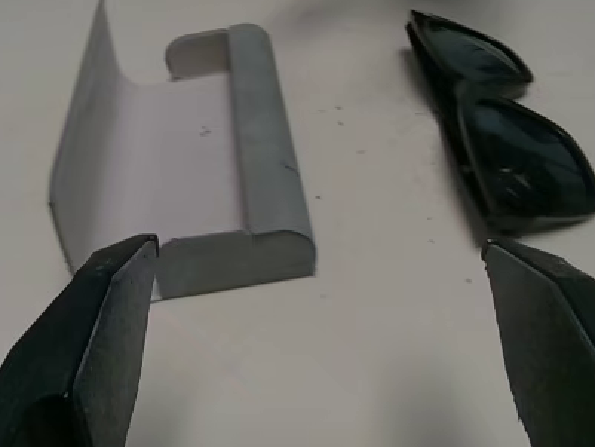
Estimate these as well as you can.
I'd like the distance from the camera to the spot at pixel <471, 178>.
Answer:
22.5 cm
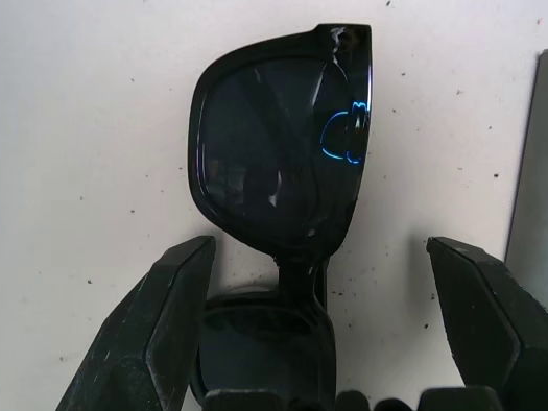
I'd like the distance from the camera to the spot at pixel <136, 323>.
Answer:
8.3 cm
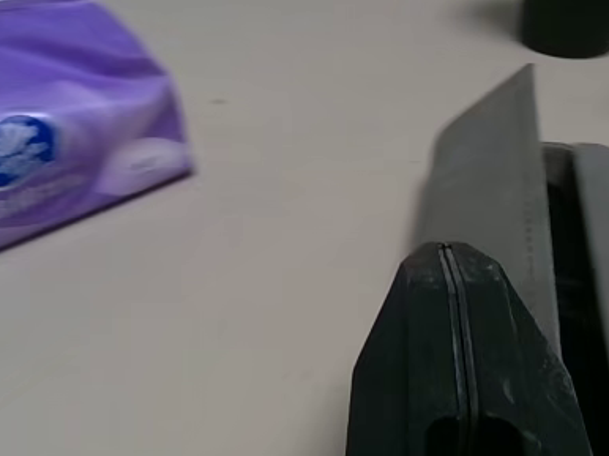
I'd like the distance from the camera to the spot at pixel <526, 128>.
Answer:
16.6 cm
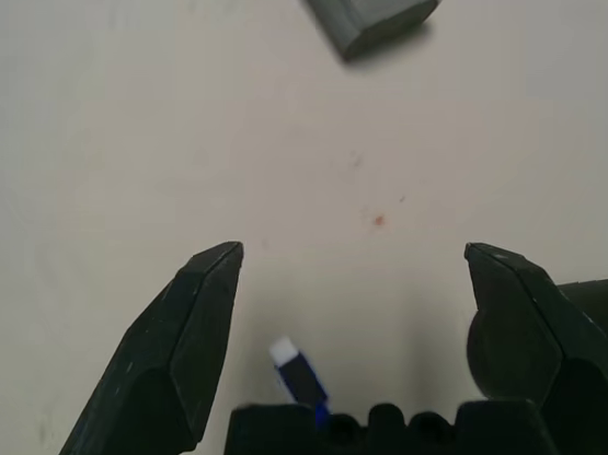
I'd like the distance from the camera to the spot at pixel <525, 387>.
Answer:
9.2 cm
